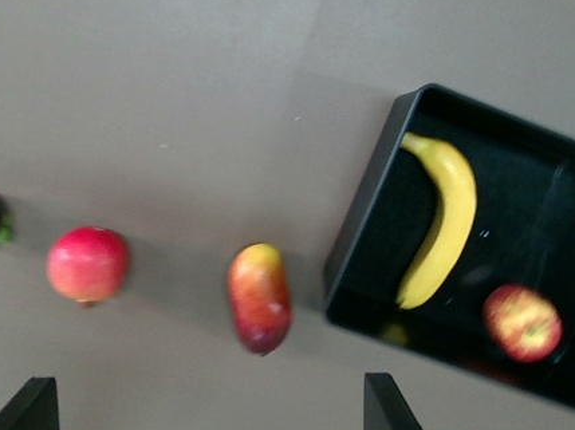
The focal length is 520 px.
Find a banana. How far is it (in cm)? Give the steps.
Location: (442, 215)
Opposite edges: (435, 290), (439, 140)
Span in the image = √((439 − 435)² + (290 − 140)²) = 150 px
Actual span ≈ 15.8 cm
Depth = focal length × actual span ÷ span in the image = 520 × 15.8 ÷ 150 = 54.8 cm
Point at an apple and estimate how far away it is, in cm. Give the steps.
Location: (523, 323)
Opposite edges: (498, 346), (545, 299)
Span in the image = √((545 − 498)² + (346 − 299)²) = 66 px
Actual span ≈ 6.9 cm
Depth = focal length × actual span ÷ span in the image = 520 × 6.9 ÷ 66 = 54.4 cm
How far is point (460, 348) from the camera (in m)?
0.545
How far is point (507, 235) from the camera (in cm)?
57.4
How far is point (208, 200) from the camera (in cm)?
57.1
